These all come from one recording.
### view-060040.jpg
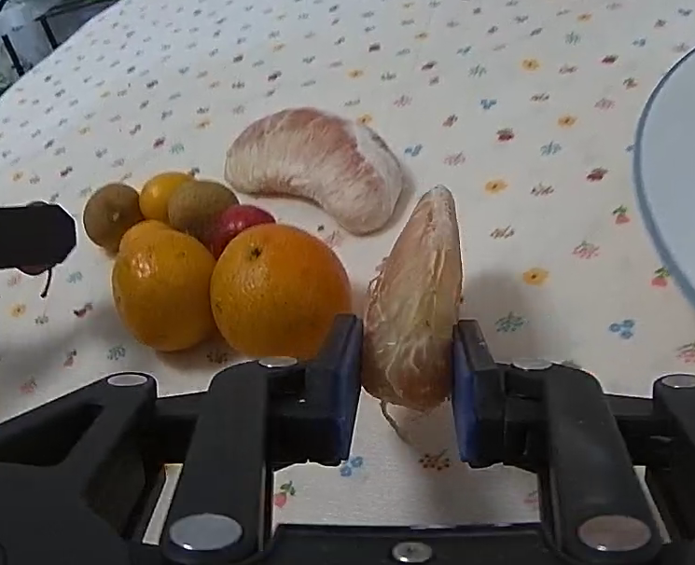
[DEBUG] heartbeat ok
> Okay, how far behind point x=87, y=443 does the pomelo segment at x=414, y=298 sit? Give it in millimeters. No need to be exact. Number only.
50
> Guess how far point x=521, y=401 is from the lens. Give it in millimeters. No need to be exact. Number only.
97
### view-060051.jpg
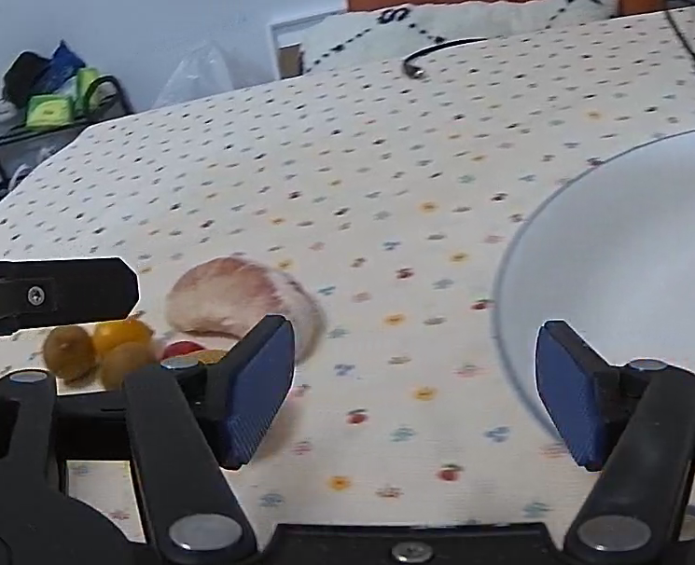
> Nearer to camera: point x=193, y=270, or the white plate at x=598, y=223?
white plate at x=598, y=223
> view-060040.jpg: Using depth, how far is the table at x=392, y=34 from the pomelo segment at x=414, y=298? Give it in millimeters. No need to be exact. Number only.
270
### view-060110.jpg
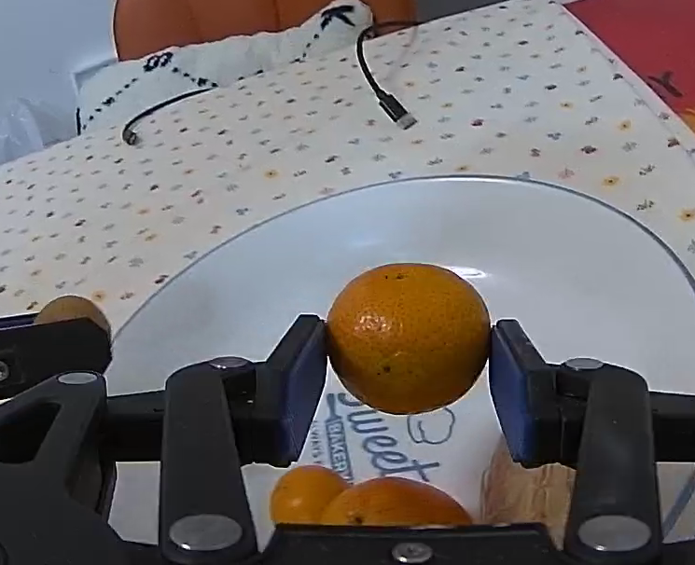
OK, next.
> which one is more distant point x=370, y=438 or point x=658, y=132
point x=658, y=132
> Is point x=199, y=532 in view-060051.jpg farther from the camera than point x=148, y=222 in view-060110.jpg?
no
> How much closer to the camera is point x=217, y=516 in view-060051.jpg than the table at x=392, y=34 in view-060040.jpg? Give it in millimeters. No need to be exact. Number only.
296
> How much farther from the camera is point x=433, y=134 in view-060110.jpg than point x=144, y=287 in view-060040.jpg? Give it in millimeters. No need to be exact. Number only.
186
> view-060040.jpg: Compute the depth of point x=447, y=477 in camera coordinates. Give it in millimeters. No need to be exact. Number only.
166
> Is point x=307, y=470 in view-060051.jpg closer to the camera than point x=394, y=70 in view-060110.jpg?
yes
